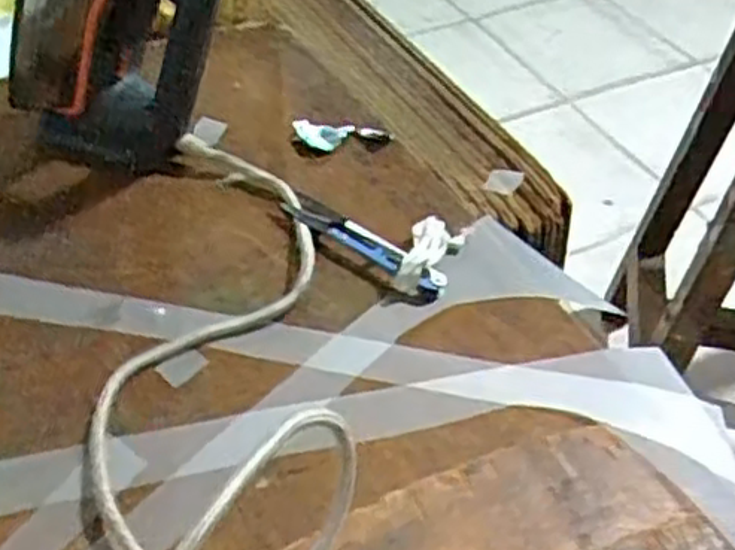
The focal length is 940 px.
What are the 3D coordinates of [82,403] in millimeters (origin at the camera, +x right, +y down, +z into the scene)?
(-151, 68, 493)

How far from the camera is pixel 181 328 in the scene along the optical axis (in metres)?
0.535

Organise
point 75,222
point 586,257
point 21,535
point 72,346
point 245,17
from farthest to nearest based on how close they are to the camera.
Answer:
point 586,257, point 245,17, point 75,222, point 72,346, point 21,535

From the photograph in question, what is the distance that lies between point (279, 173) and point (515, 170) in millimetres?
170

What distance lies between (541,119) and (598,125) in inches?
4.85

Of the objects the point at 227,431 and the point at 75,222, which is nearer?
the point at 227,431

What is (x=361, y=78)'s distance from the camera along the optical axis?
2.456 ft

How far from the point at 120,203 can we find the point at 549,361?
28.7 centimetres

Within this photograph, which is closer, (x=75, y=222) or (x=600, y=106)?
(x=75, y=222)

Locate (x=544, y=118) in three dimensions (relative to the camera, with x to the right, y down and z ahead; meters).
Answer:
(0.395, -0.349, 2.097)

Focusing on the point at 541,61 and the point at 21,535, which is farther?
the point at 541,61

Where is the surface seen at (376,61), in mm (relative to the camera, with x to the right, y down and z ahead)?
(7, -177, 775)

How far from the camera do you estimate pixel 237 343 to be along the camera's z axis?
0.530 metres

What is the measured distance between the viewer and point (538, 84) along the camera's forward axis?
219.3 cm

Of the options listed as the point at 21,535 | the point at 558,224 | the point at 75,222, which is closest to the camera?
the point at 21,535

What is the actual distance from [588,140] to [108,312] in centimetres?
163.6

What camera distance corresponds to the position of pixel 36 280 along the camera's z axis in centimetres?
54.3

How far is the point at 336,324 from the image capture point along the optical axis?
55.7cm

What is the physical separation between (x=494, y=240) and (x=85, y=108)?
28.0 cm

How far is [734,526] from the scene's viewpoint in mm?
473

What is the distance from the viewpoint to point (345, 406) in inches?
19.83

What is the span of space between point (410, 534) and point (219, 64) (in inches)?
15.22

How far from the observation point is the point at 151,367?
0.512m
